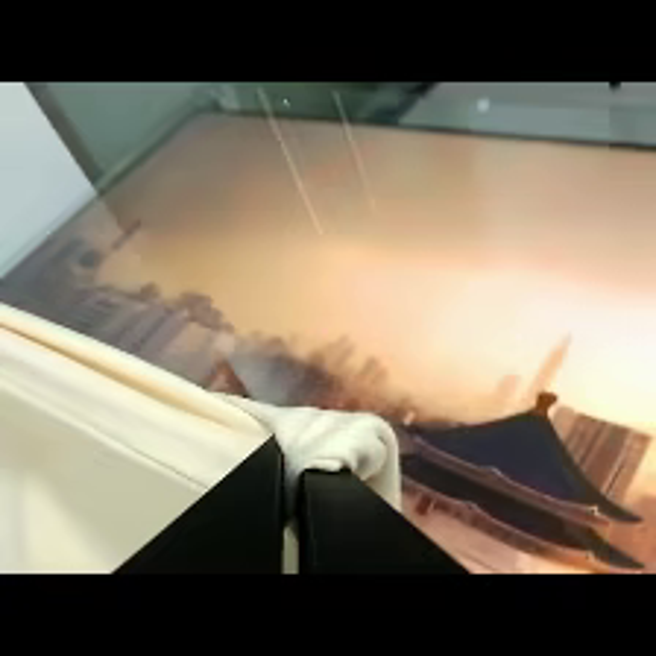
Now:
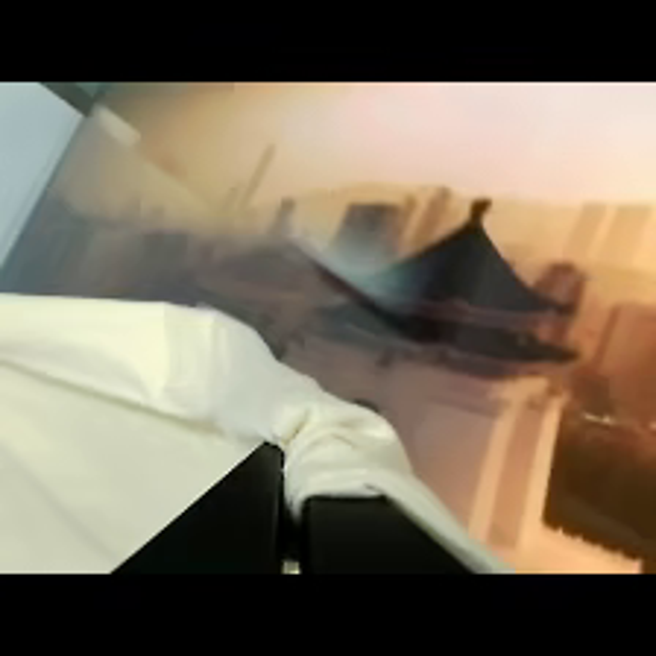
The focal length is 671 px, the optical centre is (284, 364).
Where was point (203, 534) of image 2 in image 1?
on the gripper
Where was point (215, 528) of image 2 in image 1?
on the gripper
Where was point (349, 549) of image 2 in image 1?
on the gripper
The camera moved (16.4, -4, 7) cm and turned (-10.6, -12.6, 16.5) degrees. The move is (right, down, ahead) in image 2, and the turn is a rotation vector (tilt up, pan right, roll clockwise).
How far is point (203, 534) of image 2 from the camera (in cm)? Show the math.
Same point in image 1: it moves with the camera, so can't triangulate
Depth by eye ~ 13.8 cm
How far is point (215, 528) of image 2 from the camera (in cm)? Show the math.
Same point in image 1: it moves with the camera, so can't triangulate
Depth by eye ~ 14.1 cm
